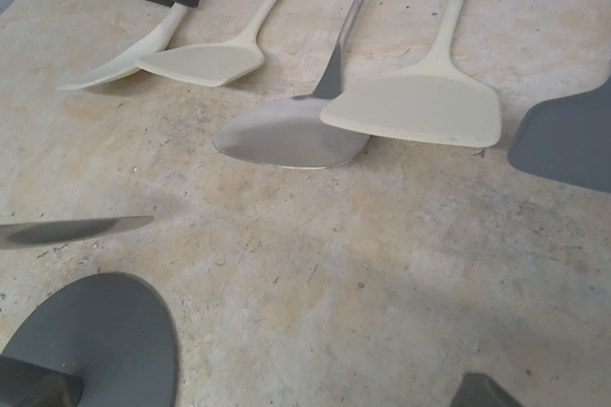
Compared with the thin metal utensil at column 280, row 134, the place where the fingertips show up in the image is lower.
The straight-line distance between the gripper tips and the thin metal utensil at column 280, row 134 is 173 mm.
